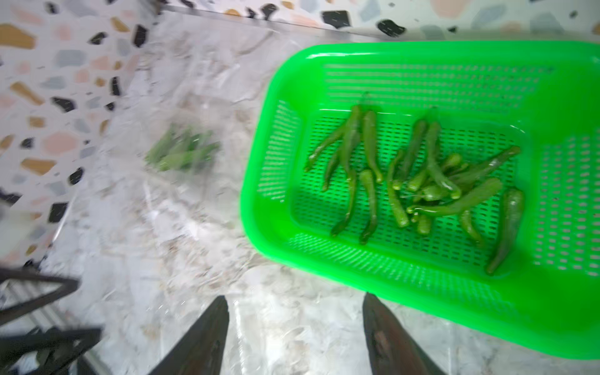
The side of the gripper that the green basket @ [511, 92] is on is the right.
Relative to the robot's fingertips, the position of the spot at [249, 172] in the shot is higher.
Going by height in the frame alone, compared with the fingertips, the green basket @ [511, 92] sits higher.
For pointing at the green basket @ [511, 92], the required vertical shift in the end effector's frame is up.
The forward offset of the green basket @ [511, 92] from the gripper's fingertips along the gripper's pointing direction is 20.5cm.
